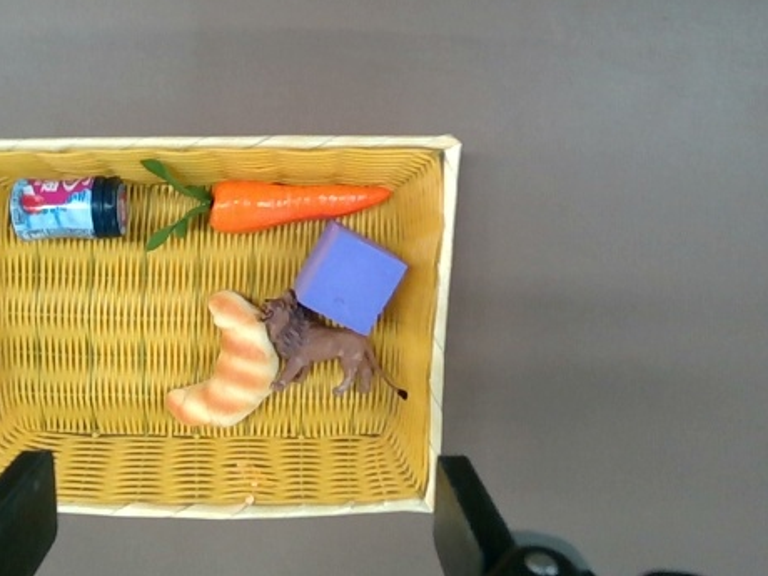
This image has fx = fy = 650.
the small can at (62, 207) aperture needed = 4.3 cm
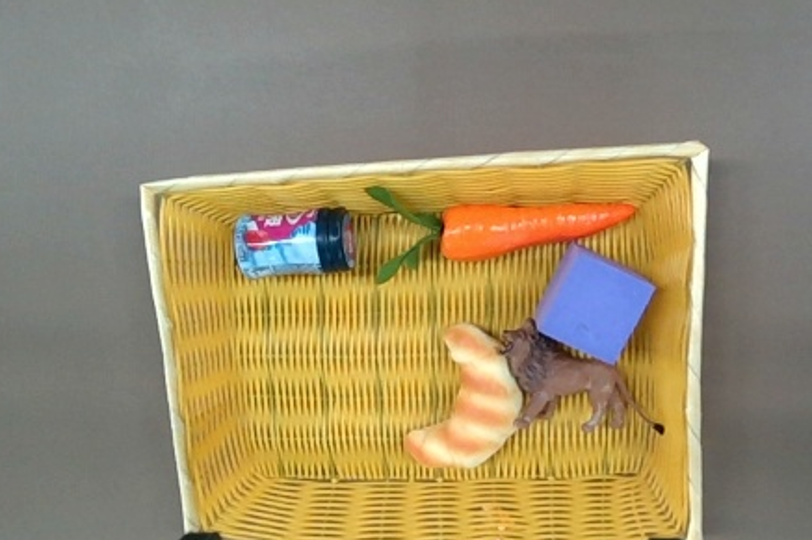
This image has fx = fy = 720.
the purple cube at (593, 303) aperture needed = 6.5 cm
